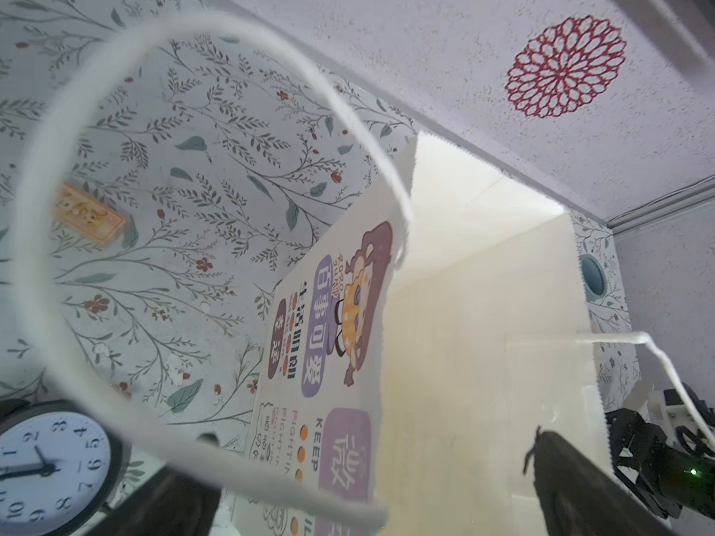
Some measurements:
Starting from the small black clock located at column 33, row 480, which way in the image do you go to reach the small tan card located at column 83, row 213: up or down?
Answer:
Up.
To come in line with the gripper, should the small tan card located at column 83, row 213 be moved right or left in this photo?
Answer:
Right.
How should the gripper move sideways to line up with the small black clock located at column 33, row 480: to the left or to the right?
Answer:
Left.
